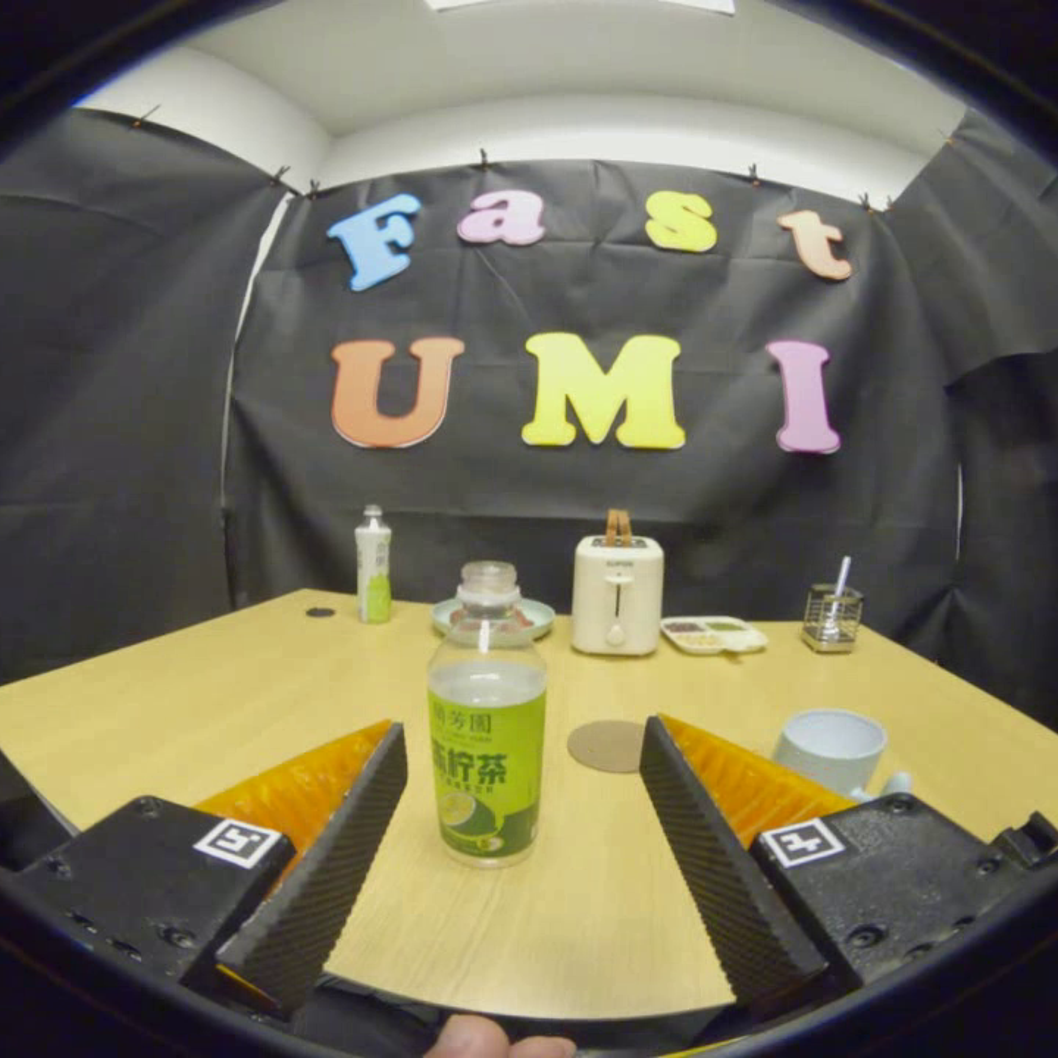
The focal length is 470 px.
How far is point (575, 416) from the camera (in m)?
0.99
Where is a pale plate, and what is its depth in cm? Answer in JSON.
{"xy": [537, 616], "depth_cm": 79.1}
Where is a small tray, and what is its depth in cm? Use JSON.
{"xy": [711, 634], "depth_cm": 70.4}
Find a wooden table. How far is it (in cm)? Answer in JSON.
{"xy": [194, 691], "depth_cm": 39.2}
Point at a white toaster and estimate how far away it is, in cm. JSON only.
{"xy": [616, 592], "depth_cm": 64.2}
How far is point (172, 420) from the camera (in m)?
0.78
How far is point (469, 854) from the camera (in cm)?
21.1
